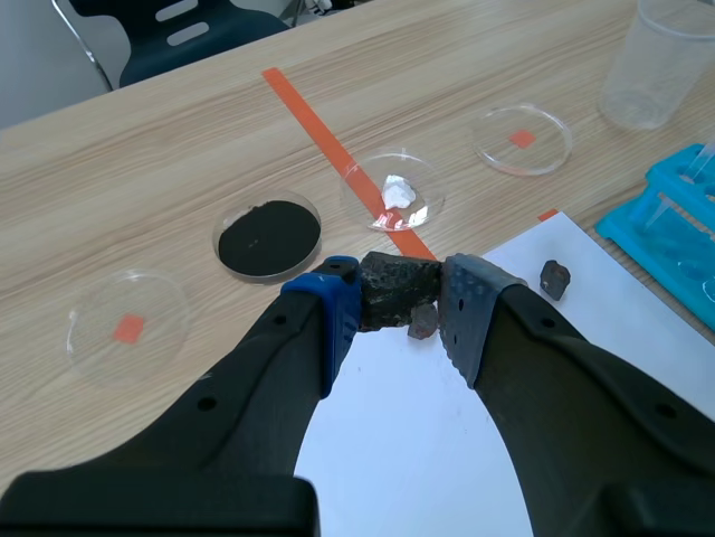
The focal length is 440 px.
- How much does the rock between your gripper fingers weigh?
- I can't tell its weight from the photo.
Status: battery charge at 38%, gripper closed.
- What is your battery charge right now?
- 38%
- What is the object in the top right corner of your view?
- A clear plastic cup
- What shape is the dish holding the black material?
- The dish is round.
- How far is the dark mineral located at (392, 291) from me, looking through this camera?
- approx. 14.5 centimeters
